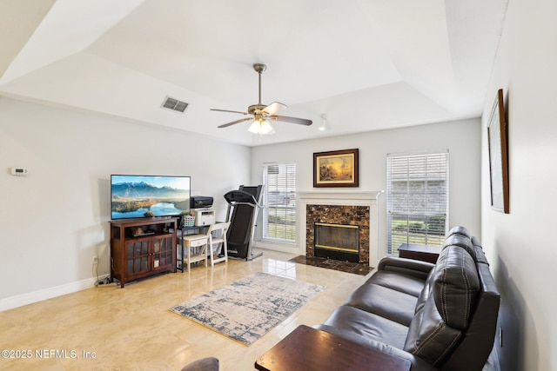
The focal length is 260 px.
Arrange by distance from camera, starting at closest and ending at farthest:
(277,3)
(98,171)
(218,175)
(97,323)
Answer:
(277,3) < (97,323) < (98,171) < (218,175)

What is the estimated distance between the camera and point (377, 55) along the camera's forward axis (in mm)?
3031

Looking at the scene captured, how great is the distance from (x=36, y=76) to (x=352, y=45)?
3.67 metres

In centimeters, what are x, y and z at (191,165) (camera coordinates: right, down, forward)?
(-181, -41, 543)

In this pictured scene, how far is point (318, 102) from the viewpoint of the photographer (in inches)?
185

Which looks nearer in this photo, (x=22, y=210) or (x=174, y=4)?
(x=174, y=4)

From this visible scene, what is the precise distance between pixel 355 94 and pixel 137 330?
171 inches

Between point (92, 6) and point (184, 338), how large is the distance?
3.01 metres

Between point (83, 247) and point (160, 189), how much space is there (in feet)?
4.51

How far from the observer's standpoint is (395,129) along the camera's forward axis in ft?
15.8

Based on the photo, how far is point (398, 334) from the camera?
1808 mm

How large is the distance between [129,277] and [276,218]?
3408mm

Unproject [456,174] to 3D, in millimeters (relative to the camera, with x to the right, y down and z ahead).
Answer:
(2891, -184, 4266)

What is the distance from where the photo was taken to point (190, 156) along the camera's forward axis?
542 cm

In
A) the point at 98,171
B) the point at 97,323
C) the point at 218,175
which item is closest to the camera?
the point at 97,323

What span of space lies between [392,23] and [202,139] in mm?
4363

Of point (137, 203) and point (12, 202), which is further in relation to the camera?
point (137, 203)

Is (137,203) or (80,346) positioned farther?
(137,203)

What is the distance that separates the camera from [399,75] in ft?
11.7

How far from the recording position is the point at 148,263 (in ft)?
13.9

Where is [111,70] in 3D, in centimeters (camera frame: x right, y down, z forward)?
(-217, -150, 343)

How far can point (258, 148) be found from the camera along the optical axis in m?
6.79

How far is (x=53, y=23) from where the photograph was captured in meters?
2.04
